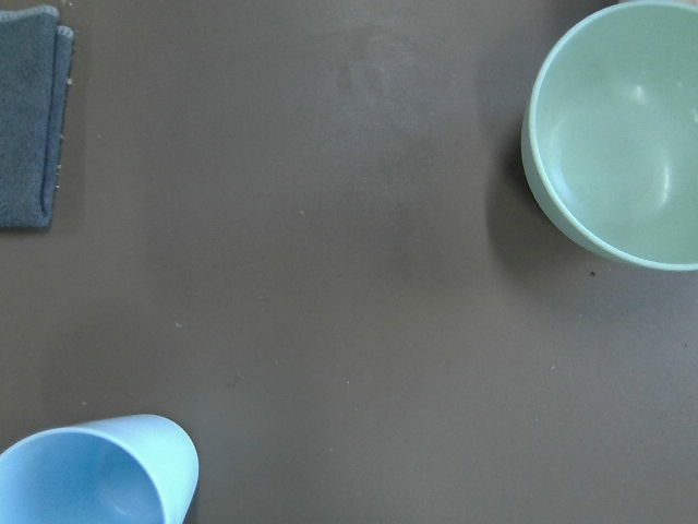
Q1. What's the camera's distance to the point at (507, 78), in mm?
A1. Approx. 299 millimeters.

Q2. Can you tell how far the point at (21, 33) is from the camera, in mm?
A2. Approx. 279 millimeters.

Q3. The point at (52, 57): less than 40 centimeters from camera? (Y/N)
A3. Y.

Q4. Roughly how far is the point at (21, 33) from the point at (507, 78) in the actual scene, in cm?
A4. Approx. 27.8 centimeters.

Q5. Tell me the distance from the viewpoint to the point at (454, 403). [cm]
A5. Approx. 27.6 centimeters.

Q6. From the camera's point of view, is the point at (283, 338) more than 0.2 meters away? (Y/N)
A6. Y.

